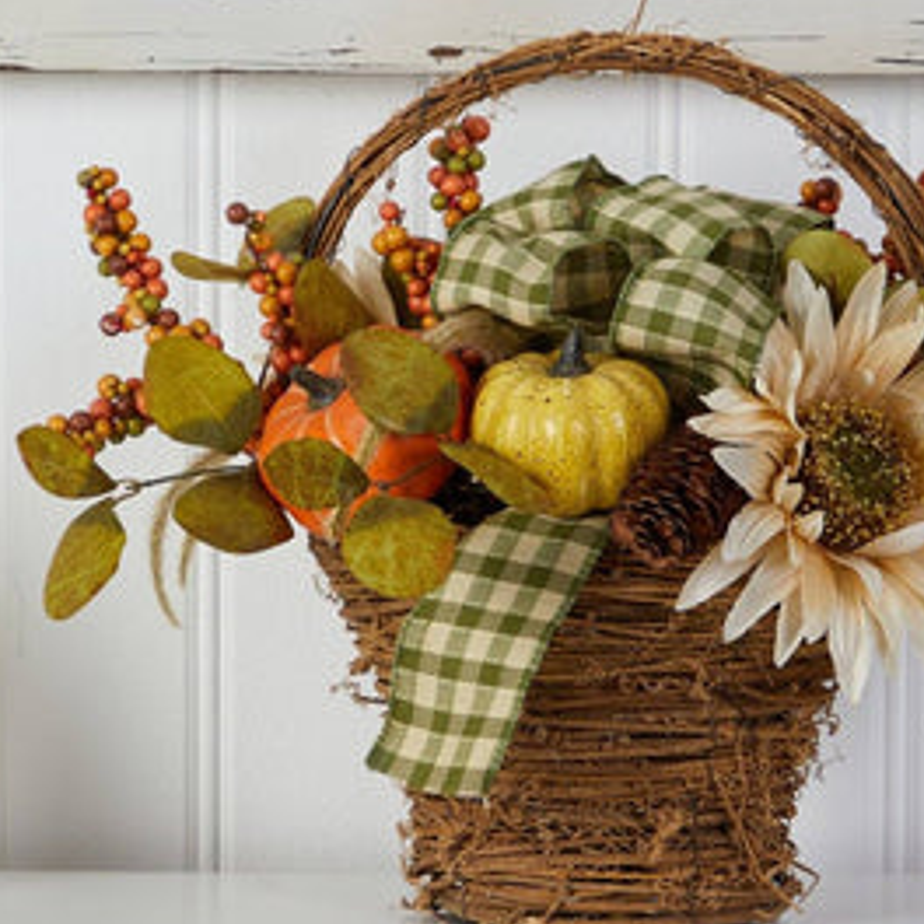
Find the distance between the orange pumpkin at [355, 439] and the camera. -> The estimated depth of the orange pumpkin at [355, 439] from the camera is 112.0 cm.
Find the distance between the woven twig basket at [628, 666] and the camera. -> The estimated depth of the woven twig basket at [628, 666] from the camera is 112.2 cm.
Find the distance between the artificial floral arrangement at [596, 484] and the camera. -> The estimated depth of the artificial floral arrangement at [596, 484] from the camera is 110.2 cm.
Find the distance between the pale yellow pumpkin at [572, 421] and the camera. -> The estimated depth of the pale yellow pumpkin at [572, 421] from the camera is 109.6 cm.
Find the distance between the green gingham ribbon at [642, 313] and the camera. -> The estimated depth of the green gingham ribbon at [642, 313] from the camera is 110.2 cm.
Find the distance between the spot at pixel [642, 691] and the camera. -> The estimated depth of the spot at pixel [642, 691] from the camera is 112.5 cm.
